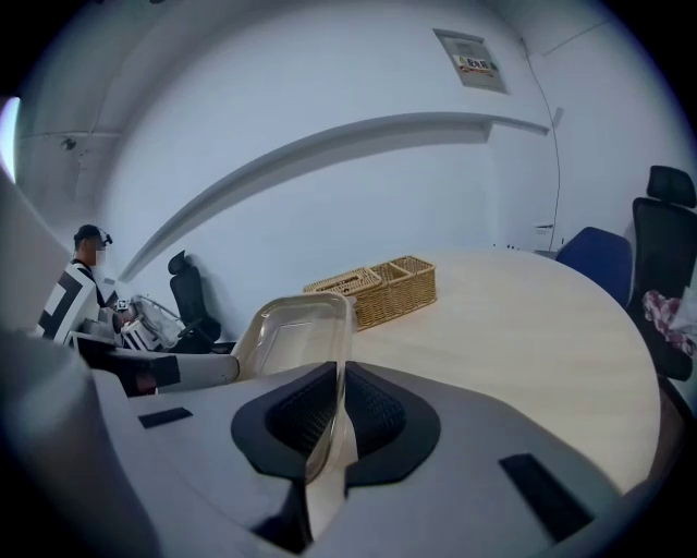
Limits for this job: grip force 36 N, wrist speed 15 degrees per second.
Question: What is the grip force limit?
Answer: The grip force limit is 36 N.

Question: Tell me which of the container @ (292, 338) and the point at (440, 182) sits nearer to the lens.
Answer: container @ (292, 338)

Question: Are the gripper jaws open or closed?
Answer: Closed or nearly closed

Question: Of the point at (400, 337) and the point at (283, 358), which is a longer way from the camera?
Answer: point at (400, 337)

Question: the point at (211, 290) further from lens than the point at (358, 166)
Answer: Yes

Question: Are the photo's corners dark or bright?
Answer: Dark, from the fisheye view

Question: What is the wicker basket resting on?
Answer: The wicker basket is on the pale table.

